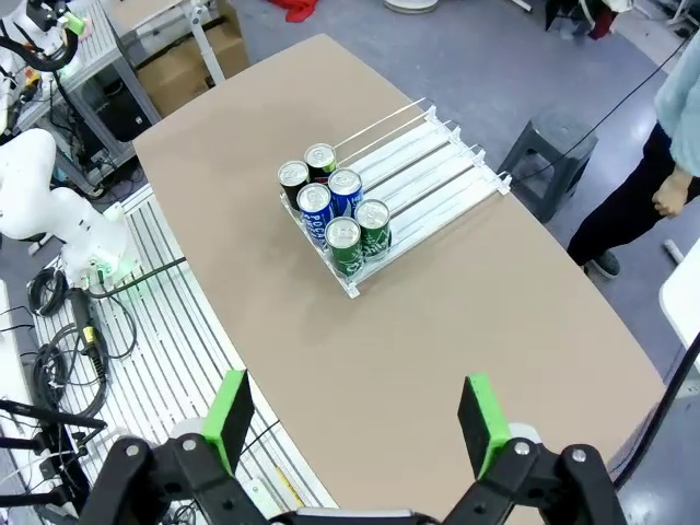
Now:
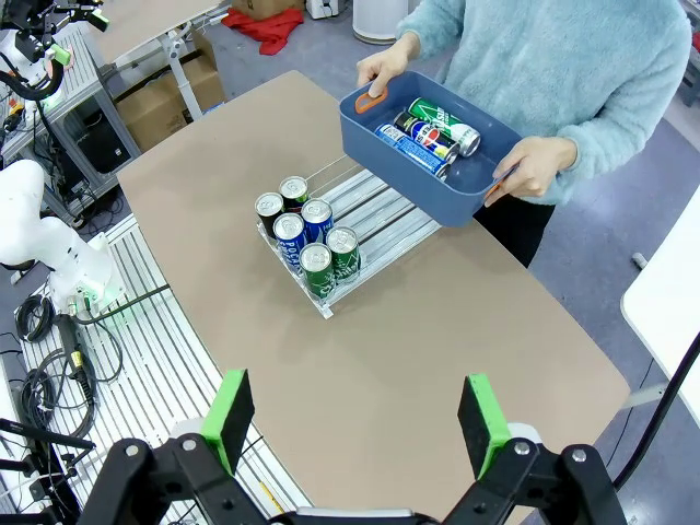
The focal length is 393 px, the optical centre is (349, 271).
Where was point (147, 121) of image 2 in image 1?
[169, 89]
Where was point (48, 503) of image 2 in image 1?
[58, 482]
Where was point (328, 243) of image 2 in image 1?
[357, 217]
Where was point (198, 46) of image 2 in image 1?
[222, 13]
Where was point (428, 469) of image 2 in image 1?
[454, 464]
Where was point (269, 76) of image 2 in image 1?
[295, 43]
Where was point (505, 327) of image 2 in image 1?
[543, 314]
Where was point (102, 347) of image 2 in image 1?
[115, 321]
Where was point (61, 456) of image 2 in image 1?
[72, 434]
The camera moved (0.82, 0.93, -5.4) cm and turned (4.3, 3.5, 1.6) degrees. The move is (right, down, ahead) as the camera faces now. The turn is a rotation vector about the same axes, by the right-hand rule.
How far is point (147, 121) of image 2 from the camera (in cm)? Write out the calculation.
Same point in image 1: (169, 89)
Lens distortion: too large to triangulate
Depth ≈ 181.2 cm
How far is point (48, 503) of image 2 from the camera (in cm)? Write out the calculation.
Same point in image 1: (58, 482)
Lens distortion: too large to triangulate
Depth ≈ 61.9 cm
